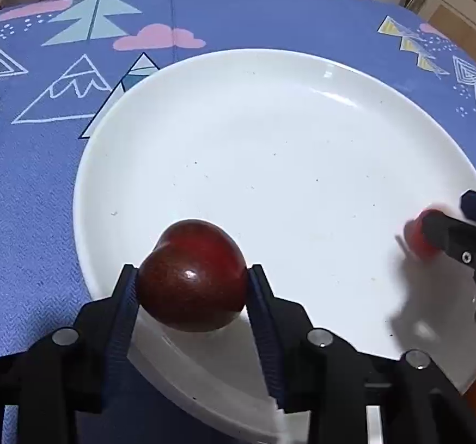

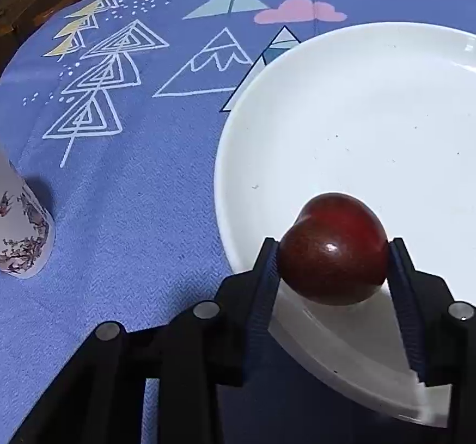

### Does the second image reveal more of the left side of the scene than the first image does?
Yes

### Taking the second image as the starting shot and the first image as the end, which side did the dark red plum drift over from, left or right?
Right

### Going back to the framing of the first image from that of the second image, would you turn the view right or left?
Right

